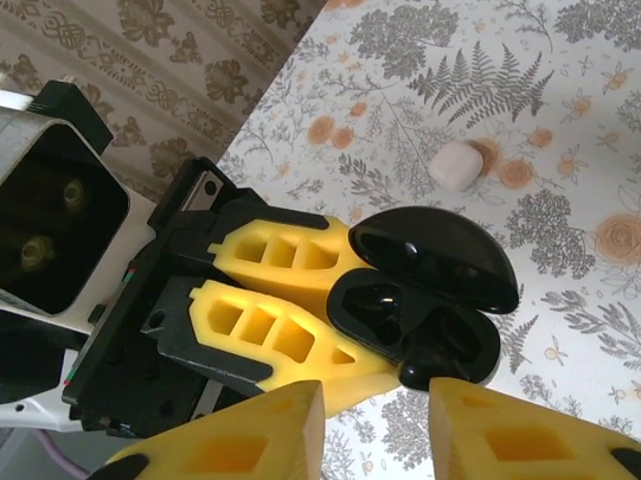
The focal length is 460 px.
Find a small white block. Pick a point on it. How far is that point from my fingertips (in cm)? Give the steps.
Where the fingertips would meet: at (376, 399), depth ≈ 9.3 cm
Small white block: at (455, 167), depth ≈ 42.8 cm
Forward = object depth - fingertip depth = 42.8 - 9.3 = 33.5 cm
Right of the fingertips ≈ 7.7 cm
Down from the fingertips ≈ -8.7 cm
Distance = √(forward² + right² + down²) = √(33.5² + 7.7² + (-8.7)²) = 35.5 cm
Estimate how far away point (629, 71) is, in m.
0.395
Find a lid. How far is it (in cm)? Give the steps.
Pixel: (431, 248)
Edges: (362, 222), (514, 279)
Apparent span = √((514 - 362)² + (279 - 222)²) = 162 px
Actual span ≈ 4.1 cm
Depth = focal length × actual span / apparent span = 460 × 4.1 / 162 = 11.6 cm
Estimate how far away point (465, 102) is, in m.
0.474
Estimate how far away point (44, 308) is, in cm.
13.6
